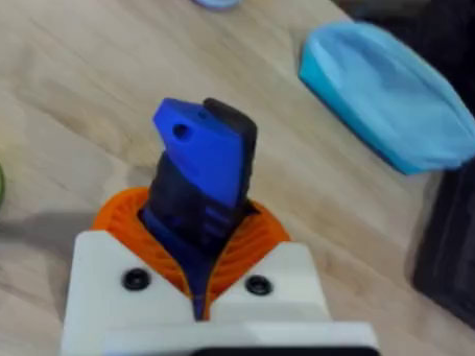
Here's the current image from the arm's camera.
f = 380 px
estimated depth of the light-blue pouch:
40.5 cm.
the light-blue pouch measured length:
23.1 cm.
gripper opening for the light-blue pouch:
10.2 cm.
